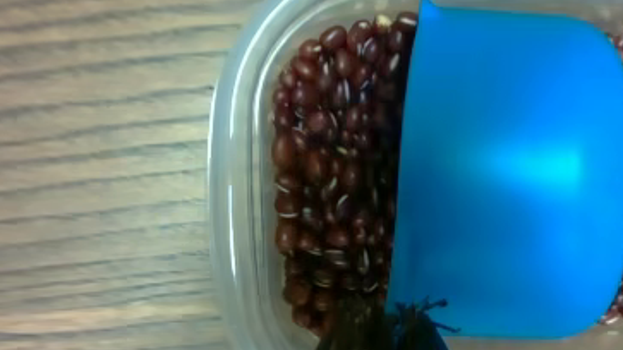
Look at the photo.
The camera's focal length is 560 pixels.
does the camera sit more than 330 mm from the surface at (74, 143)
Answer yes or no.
no
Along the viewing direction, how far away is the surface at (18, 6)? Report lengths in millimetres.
Depth: 193 mm.
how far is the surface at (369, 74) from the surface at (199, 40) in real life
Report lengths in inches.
Roughly 3.0 in.
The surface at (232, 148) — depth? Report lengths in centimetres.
12.3 cm, roughly.
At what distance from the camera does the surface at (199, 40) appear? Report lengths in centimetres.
It's roughly 19.4 cm from the lens.
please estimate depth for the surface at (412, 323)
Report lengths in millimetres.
That's 85 mm.
